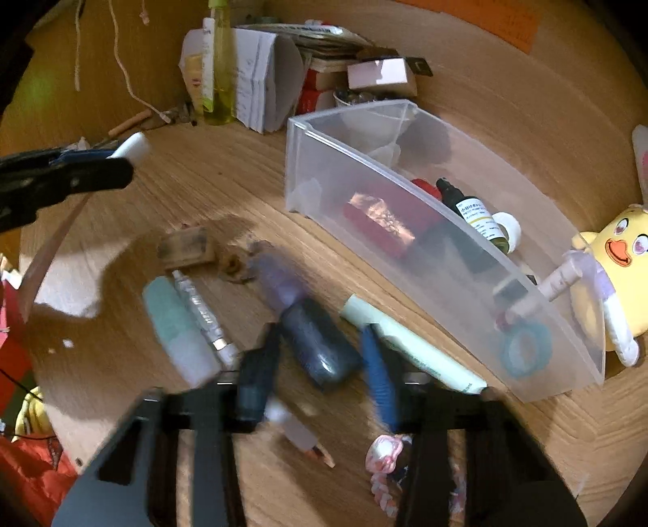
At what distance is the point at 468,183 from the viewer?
0.217 metres

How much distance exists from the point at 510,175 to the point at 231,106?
348 mm

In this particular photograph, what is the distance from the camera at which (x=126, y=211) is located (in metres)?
0.177

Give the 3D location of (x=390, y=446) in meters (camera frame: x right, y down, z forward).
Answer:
(0.035, 0.088, 0.098)

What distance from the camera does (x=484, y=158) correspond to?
186 mm

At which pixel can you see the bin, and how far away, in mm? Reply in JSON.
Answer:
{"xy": [446, 259], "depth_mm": 121}

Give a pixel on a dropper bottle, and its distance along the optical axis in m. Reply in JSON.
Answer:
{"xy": [474, 210], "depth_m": 0.165}

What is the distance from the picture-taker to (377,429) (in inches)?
4.47

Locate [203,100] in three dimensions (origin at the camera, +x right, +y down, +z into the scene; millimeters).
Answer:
(-159, -232, 259)

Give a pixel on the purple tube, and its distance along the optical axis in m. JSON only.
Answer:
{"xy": [308, 324], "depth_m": 0.123}

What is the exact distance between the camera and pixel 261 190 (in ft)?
0.684

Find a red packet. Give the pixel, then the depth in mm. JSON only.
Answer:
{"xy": [381, 222], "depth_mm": 141}

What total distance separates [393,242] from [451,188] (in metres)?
0.109

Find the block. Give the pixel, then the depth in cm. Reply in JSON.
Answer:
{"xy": [186, 247], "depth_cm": 14.5}

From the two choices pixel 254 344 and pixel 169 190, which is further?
pixel 169 190

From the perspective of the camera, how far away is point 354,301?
14.3 centimetres

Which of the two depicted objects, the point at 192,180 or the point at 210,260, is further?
the point at 192,180

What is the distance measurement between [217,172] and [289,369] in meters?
0.194

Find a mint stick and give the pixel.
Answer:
(405, 349)

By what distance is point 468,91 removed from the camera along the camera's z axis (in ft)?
0.707

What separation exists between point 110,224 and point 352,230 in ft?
0.699

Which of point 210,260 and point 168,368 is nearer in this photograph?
point 168,368

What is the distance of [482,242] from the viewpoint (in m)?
0.098
